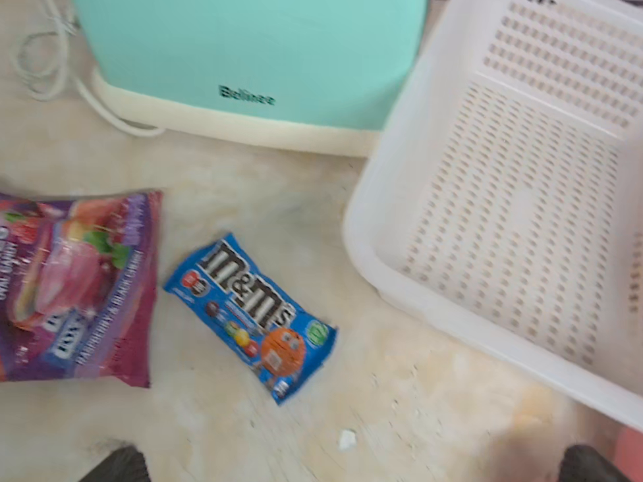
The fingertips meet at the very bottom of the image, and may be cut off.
For alignment with the white basket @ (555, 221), the direction of travel is right.
Measured from the camera, the white basket is 15.8in away.
